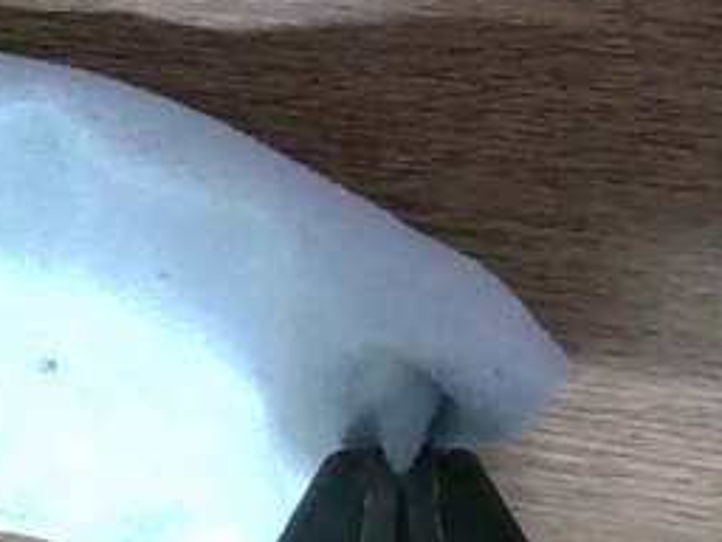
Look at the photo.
- I'd like to know the distance between point (619, 354) and point (23, 18). Answer in centimetres. Format: JSON
- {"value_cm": 6.7}
- Calculate the distance from point (241, 416) to point (683, 179). Answer in centimetres. Format: JSON
- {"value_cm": 5.1}
- What's the depth to point (23, 18)? Answer in centimetres. Format: JSON
- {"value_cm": 10.4}
- I want to know how far point (683, 179) is from the camera. Answer in centimetres. Format: JSON
- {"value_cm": 9.9}
- Compute the depth of point (478, 12) in camera coordinates. Answer in centimetres. Format: JSON
- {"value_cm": 9.4}
- please estimate depth for point (241, 416)
Answer in centimetres. Format: JSON
- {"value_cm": 11.7}
- If I'm looking through this camera, how far away is point (314, 238)? Answer in centimetres. Format: JSON
- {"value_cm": 10.3}
- How far off is point (365, 390) from whoever took this picture? Answer in centimetres. Format: JSON
- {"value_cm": 10.0}
